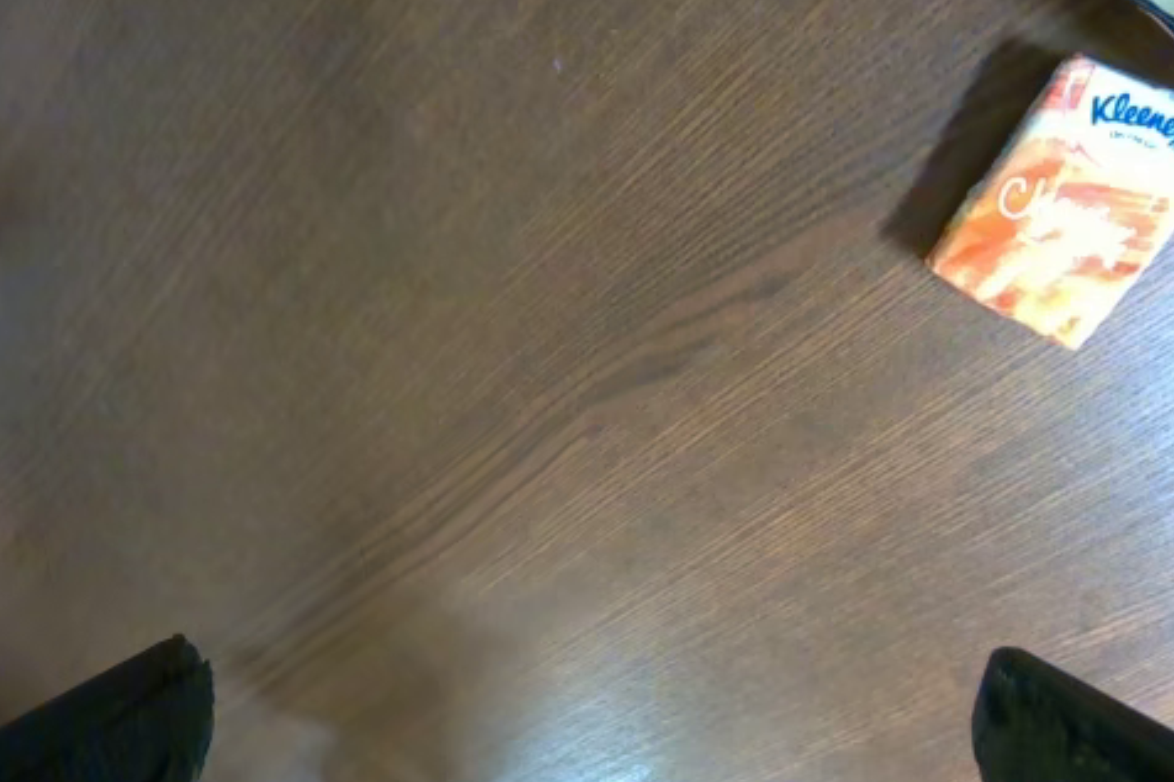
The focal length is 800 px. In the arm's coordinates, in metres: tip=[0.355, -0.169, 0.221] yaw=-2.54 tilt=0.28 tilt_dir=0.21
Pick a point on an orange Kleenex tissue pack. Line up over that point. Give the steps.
Orange Kleenex tissue pack: pixel (1120, 151)
Going straight down, the gripper lands at: (750, 302)
Gap right in the picture ≈ 0.106 m
Gap up in the picture ≈ 0.057 m
Picture right, in the arm's axes = (cos(yaw), sin(yaw)) = (cos(-2.54), sin(-2.54)) = (-0.824, -0.566)
Picture up, in the arm's axes = (-sin(yaw), cos(yaw)) = (0.566, -0.824)
Move = gap right × picture right + gap up × picture up = 0.106 × (-0.824, -0.566) + 0.057 × (0.566, -0.824) = (-0.055, -0.107) m
New position = tip + move = (0.355, -0.169) + (-0.055, -0.107) = (0.300, -0.276) m
Length of the move = √((-0.055)² + (-0.107)²) = 0.120 m
Lined up before moving (within 0.02 m)? 0.120 ≥ 0.02, so no
